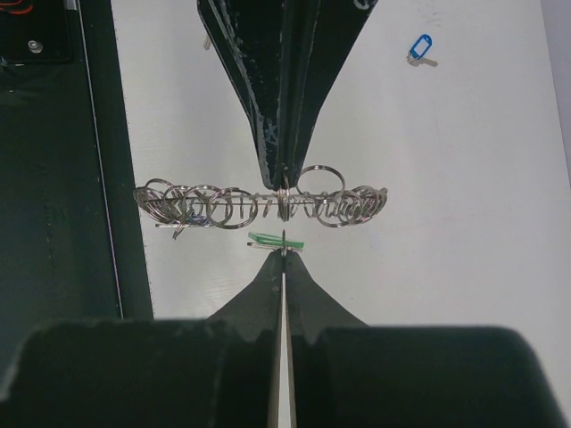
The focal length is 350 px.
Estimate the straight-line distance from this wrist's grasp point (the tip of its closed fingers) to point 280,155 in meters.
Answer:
0.045

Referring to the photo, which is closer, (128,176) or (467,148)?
(128,176)

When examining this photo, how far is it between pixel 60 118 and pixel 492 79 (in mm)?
639

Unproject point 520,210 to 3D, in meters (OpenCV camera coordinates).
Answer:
(0.388, -0.013, 0.571)

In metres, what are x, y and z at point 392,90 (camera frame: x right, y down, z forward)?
(0.159, -0.193, 0.521)

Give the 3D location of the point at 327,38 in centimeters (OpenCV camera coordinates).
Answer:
(1.2, -5.2, 10.0)

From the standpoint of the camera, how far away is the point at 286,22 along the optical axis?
94 millimetres

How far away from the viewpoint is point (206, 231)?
1.445 feet

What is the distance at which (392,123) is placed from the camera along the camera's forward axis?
51.8cm

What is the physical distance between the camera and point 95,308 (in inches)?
15.80

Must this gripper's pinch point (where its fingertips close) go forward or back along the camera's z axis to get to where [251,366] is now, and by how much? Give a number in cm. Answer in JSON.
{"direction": "back", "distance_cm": 10.2}

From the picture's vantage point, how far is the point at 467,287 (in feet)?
1.761

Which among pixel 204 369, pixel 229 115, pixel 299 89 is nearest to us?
pixel 204 369

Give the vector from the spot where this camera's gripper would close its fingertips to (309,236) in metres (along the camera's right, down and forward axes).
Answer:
(0.032, 0.007, 0.325)

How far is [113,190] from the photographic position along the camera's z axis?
41.7 cm

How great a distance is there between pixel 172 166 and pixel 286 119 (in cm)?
34.7

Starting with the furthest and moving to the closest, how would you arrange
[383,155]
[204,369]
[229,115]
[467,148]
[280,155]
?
[467,148], [383,155], [229,115], [280,155], [204,369]

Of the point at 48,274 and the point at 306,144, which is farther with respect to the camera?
the point at 48,274

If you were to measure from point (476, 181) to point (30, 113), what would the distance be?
0.619 m

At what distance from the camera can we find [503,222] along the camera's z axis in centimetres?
56.2

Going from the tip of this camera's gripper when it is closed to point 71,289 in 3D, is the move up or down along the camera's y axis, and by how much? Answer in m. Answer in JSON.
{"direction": "down", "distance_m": 0.063}

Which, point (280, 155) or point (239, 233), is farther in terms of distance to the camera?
point (239, 233)

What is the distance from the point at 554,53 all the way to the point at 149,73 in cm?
66.7

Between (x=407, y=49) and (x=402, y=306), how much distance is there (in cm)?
39.0

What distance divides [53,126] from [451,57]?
577 millimetres

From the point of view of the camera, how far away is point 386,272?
50.2cm

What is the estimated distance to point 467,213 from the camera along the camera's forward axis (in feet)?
1.784
